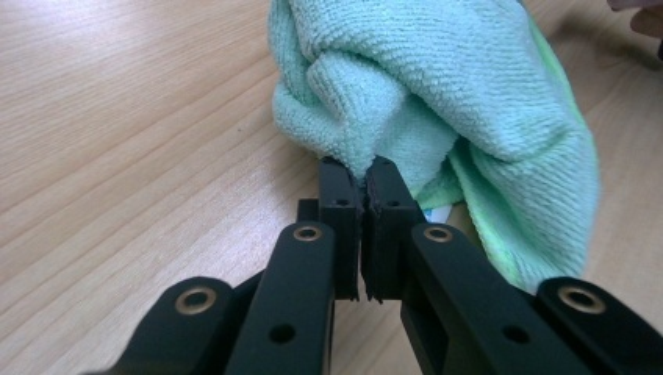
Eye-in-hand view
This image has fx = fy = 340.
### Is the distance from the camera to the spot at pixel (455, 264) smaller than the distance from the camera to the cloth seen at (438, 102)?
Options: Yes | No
Yes

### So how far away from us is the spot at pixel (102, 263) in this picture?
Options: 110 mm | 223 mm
110 mm

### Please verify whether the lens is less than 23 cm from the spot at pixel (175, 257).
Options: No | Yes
Yes

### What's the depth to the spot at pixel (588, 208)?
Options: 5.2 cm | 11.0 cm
11.0 cm

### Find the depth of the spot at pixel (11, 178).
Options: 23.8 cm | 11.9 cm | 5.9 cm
11.9 cm

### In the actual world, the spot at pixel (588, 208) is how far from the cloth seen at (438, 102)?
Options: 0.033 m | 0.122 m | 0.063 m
0.063 m

